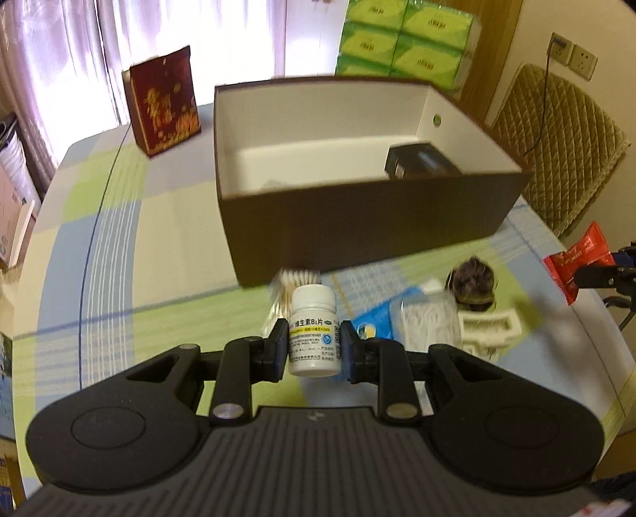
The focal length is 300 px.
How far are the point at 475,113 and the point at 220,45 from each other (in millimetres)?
1103

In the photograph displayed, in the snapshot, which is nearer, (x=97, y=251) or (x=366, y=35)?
(x=97, y=251)

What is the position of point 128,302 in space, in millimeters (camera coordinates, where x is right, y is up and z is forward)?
(-199, -51, 268)

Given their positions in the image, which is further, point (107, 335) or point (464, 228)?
point (464, 228)

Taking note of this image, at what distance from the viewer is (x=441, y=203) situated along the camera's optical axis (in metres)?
0.27

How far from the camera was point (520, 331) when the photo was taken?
0.800 ft

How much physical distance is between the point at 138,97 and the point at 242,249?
298mm

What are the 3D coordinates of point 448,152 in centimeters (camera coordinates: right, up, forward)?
(21.1, 16.3, 42.0)

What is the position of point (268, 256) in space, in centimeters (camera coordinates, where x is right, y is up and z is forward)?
(-4.2, -0.2, 26.2)

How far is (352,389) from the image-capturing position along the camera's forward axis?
0.779 ft

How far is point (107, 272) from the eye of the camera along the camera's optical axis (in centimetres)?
28.5

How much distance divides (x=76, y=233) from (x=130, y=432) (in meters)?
0.40

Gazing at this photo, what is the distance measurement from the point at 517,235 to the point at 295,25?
118.7 centimetres

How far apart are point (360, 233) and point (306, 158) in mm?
206

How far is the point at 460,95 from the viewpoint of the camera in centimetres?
49.9

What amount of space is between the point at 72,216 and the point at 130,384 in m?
0.42

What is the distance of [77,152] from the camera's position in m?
0.43

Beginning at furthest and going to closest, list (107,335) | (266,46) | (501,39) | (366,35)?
(266,46), (501,39), (366,35), (107,335)

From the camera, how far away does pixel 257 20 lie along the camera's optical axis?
3.291 feet

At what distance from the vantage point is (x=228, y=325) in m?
0.27

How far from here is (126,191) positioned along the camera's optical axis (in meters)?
0.37

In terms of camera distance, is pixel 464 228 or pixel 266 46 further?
pixel 266 46

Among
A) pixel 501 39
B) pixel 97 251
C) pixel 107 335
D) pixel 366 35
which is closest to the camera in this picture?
pixel 107 335
